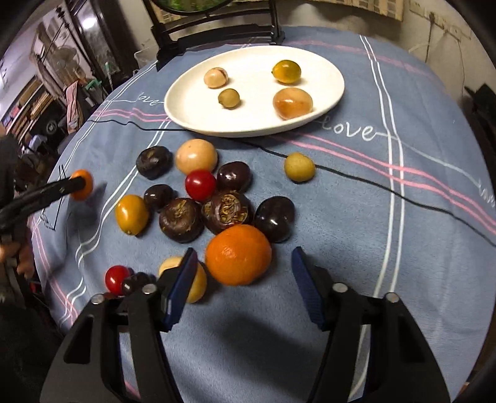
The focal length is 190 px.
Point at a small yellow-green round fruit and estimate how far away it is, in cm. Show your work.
Location: (299, 166)
Opposite edges: (287, 156), (310, 179)
Apparent size = sqrt((310 - 287)^2 + (179 - 156)^2) = 33 px
Real size ≈ 2.9 cm
Depth = focal length * real size / apparent size = 190 * 2.9 / 33 = 16.7 cm
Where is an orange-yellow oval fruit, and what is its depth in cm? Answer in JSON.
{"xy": [132, 214], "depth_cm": 16.5}
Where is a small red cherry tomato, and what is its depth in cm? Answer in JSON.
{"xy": [116, 279], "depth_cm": 13.9}
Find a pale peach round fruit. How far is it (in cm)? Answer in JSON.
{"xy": [196, 156], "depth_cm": 18.1}
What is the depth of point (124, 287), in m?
0.13
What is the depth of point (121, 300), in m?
0.07
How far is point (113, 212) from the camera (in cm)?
20.2
